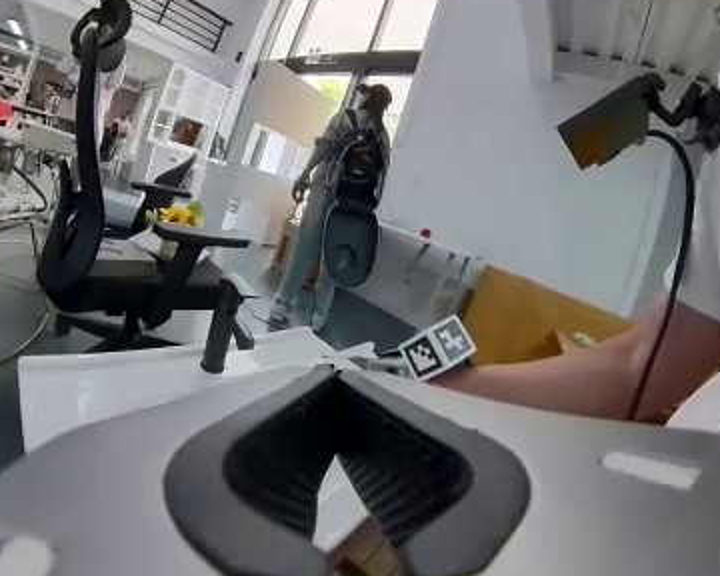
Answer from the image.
Query: Give the 3D distance separating the spot at pixel (287, 313) and the spot at pixel (195, 21).
Result: Approx. 5.57m
Query: Give the 3D distance separating the spot at pixel (185, 375) and the spot at pixel (73, 229).
Result: Approx. 0.48m
Query: Give the 3D distance separating the spot at pixel (263, 277) and the spot at pixel (371, 279).
Result: Approx. 1.00m
